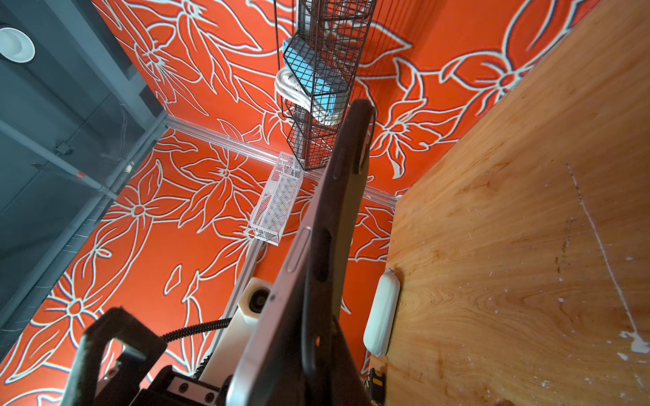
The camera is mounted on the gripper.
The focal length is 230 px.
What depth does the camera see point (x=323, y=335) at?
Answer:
65 millimeters
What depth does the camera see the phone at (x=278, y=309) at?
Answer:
71 millimeters
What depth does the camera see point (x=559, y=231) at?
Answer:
245 millimeters
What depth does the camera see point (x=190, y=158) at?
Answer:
873 millimeters
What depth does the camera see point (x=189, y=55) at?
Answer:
606 millimeters
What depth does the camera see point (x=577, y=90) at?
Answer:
274 millimeters
